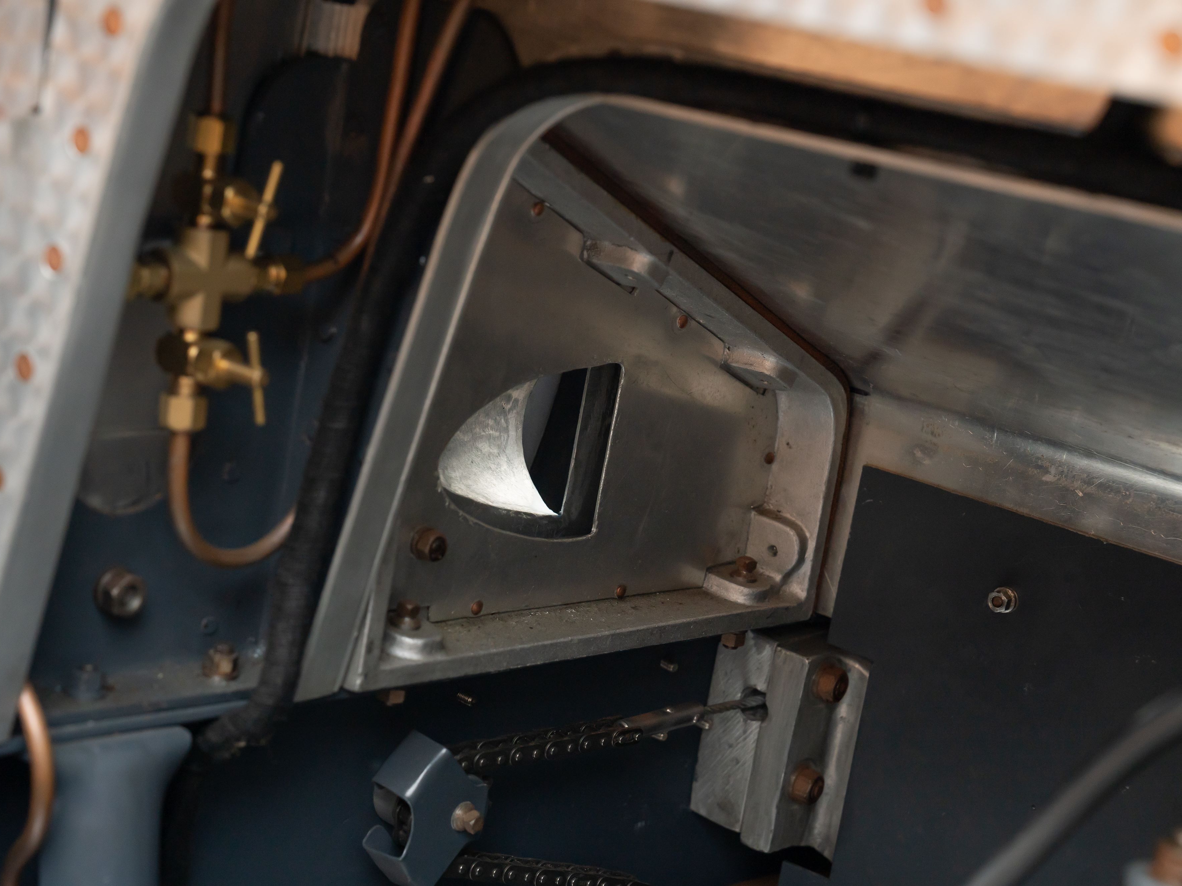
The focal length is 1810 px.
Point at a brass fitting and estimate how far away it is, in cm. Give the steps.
Position in the image: (208, 372)
Edge pixels: (163, 395), (261, 364)
Size in pixels = √((261 − 163)² + (395 − 364)²) = 103 px
Actual size ≈ 3.5 cm
Depth = focal length × actual size / size in pixels = 1810 × 3.5 / 103 = 61.5 cm
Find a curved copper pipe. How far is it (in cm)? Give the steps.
Position in the image: (188, 518)
Edge pixels: (167, 473), (258, 561)
Size in pixels = √((258 − 167)² + (561 − 473)²) = 127 px
Actual size ≈ 4.4 cm
Depth = focal length × actual size / size in pixels = 1810 × 4.4 / 127 = 62.7 cm
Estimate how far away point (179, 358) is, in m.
0.611
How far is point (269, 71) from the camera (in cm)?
62.8
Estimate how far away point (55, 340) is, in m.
0.554
